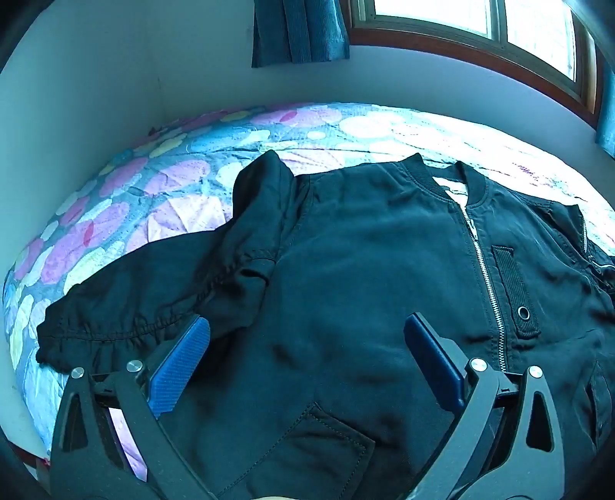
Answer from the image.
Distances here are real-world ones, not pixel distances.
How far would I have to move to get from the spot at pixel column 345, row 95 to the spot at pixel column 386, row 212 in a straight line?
approx. 632 mm
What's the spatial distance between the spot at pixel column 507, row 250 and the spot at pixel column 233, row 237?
approx. 278 mm
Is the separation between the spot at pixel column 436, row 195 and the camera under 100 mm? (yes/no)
no
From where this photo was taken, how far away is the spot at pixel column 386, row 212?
approx. 253 mm
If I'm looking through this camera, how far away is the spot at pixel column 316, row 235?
approx. 231 mm
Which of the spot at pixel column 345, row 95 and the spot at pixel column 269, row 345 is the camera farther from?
the spot at pixel column 345, row 95
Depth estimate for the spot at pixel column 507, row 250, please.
approx. 194 mm
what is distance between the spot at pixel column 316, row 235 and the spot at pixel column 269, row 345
approx. 116 mm
